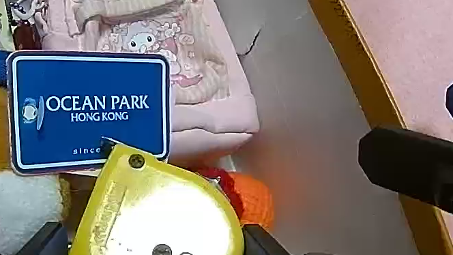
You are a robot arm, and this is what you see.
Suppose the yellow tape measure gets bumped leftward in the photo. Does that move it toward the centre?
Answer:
no
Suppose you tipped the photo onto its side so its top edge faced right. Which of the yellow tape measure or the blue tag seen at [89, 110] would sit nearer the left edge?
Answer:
the yellow tape measure
